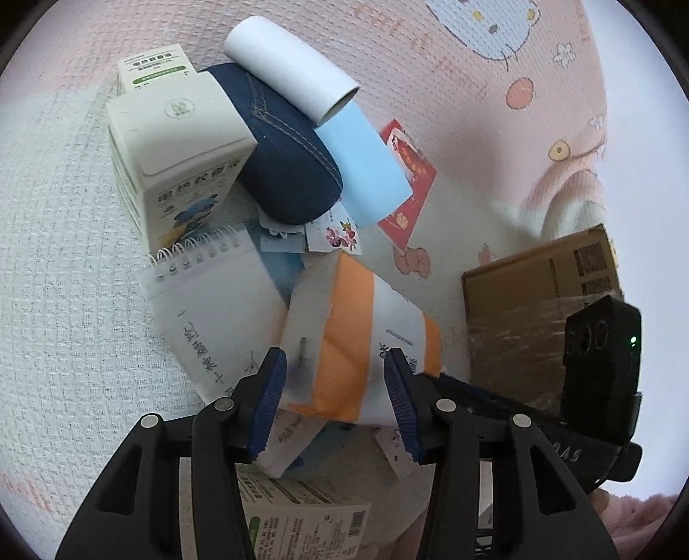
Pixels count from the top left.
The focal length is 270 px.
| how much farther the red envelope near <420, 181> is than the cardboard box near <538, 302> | 2.5 in. |
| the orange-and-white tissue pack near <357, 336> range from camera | 5.1 in. |
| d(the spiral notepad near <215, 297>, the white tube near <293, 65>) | 6.3 in. |
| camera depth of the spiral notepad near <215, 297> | 5.1 in. |
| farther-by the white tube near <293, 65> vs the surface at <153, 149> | 2.6 in. |
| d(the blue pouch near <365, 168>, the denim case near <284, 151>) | 3.1 in. |
